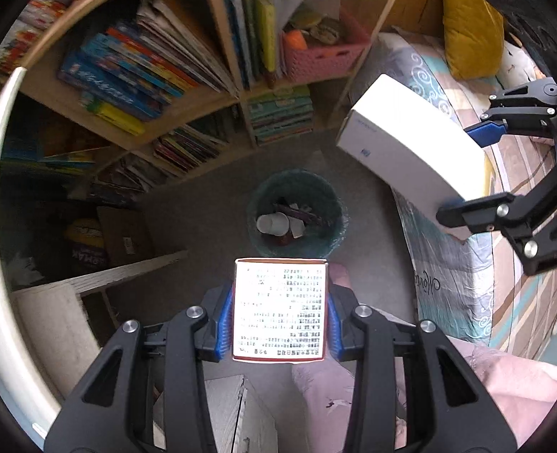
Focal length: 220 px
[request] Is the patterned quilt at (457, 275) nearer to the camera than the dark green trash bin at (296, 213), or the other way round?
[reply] the patterned quilt
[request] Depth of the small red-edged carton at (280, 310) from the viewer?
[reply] I'd estimate 86 millimeters.
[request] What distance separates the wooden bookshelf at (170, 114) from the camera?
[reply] It's 411 millimeters away.
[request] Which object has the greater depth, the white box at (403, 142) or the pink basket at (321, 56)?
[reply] The pink basket is farther.
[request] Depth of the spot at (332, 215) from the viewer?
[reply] I'd say 571 millimeters.
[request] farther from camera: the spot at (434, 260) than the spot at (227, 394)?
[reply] No.
